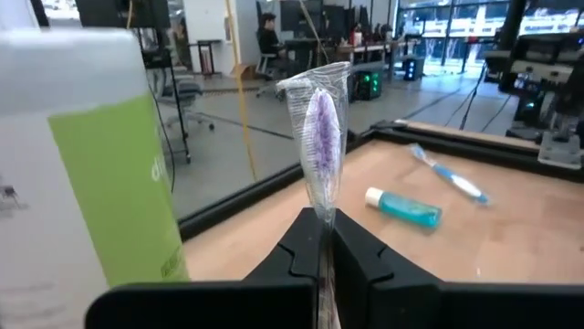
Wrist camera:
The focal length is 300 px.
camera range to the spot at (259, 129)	371.2cm.
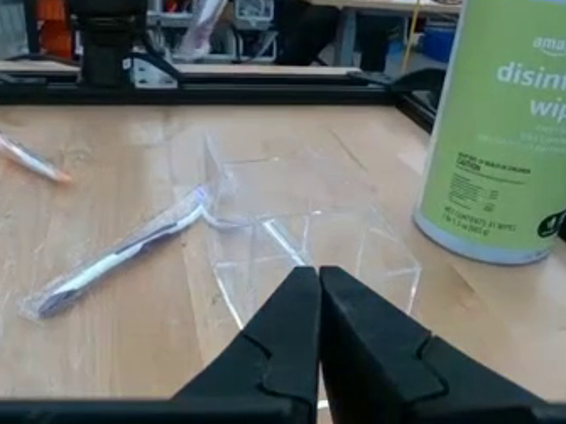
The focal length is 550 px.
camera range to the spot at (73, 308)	31.7cm.
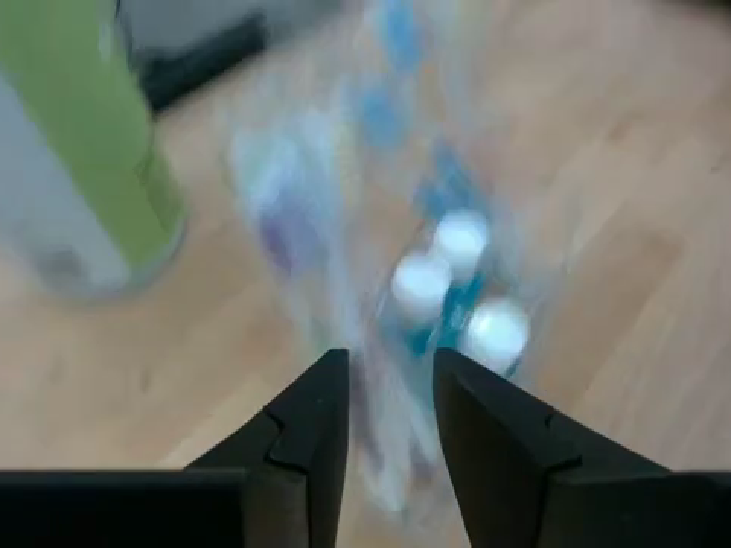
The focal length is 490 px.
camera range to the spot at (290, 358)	27.6cm.
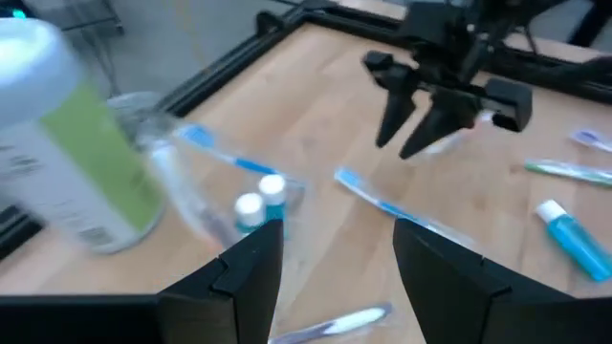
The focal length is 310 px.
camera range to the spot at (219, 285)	6.2cm.
